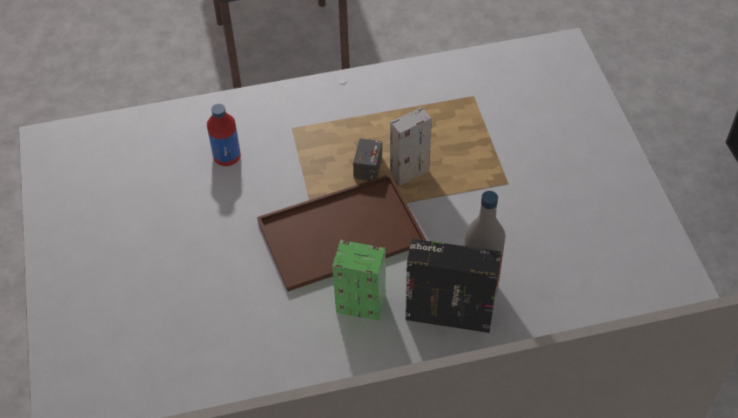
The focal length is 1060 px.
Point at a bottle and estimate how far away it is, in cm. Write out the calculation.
Position in the image: (223, 137)
Endpoints: (209, 137), (237, 132)
Span in pixels = sqrt((237 - 209)**2 + (137 - 132)**2) = 28 px
Actual span ~ 6.2 cm
Depth = focal length * actual span / span in pixels = 1060 * 6.2 / 28 = 234.7 cm
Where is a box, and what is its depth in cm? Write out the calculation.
Position in the image: (359, 279)
Endpoints: (333, 280), (385, 280)
Span in pixels = 385 - 333 = 52 px
Actual span ~ 9.8 cm
Depth = focal length * actual span / span in pixels = 1060 * 9.8 / 52 = 199.8 cm
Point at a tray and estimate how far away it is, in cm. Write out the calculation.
Position in the image: (332, 220)
Endpoints: (272, 254), (408, 207)
Span in pixels = sqrt((408 - 272)**2 + (254 - 207)**2) = 144 px
Actual span ~ 30.9 cm
Depth = focal length * actual span / span in pixels = 1060 * 30.9 / 144 = 227.5 cm
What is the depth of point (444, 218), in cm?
226.8
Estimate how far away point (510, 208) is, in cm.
228.1
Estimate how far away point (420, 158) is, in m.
2.292
